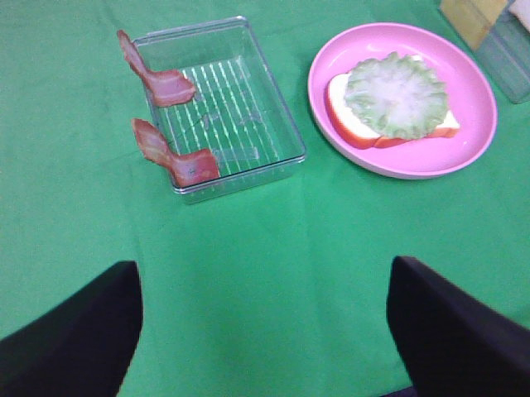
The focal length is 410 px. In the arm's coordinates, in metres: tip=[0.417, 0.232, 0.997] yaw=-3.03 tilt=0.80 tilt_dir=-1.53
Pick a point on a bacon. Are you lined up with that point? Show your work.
Bacon: at (170, 87)
Spot straight below the gripper: (232, 341)
Offset right in the picture ≈ -0.081 m
Offset up in the picture ≈ 0.272 m
Picture right, in the arm's axes = (cos(yaw), sin(yaw)) = (cos(-3.03), sin(-3.03)) = (-0.994, -0.111)
Picture up, in the arm's axes = (-sin(yaw), cos(yaw)) = (0.111, -0.994)
Move = offset right · picture right + offset up · picture up = -0.081 · (-0.994, -0.111) + 0.272 · (0.111, -0.994) = (0.111, -0.261) m
New position = tip + move = (0.417, 0.232) + (0.111, -0.261) = (0.528, -0.029) m
Distance to move = √(0.111² + (-0.261)²) = 0.284 m
Lined up (within 0.02 m)? 0.284 ≥ 0.02, so no
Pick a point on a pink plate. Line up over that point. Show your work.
Pink plate: at (429, 157)
Spot straight below the gripper: (232, 341)
Offset right in the picture ≈ 0.210 m
Offset up in the picture ≈ 0.192 m
Picture right, in the arm's axes = (cos(yaw), sin(yaw)) = (cos(-3.03), sin(-3.03)) = (-0.994, -0.111)
Picture up, in the arm's axes = (-sin(yaw), cos(yaw)) = (0.111, -0.994)
Move = offset right · picture right + offset up · picture up = 0.210 · (-0.994, -0.111) + 0.192 · (0.111, -0.994) = (-0.187, -0.214) m
New position = tip + move = (0.417, 0.232) + (-0.187, -0.214) = (0.230, 0.018) m
Distance to move = √((-0.187)² + (-0.214)²) = 0.284 m
Lined up before the move (within 0.02 m)? 0.284 ≥ 0.02, so no
